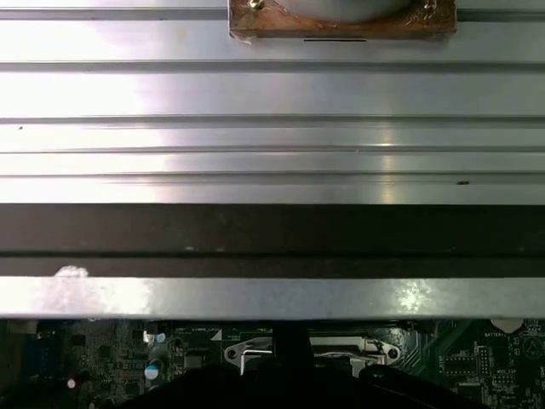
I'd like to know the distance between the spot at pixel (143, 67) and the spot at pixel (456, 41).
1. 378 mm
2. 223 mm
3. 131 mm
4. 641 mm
2
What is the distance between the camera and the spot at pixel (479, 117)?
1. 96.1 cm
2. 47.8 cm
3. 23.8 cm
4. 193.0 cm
3
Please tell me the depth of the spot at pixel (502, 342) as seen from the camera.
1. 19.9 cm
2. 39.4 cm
1
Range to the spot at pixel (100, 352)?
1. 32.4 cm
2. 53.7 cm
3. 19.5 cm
3
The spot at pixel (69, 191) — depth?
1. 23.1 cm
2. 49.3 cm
1
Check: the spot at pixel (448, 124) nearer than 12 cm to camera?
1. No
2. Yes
1
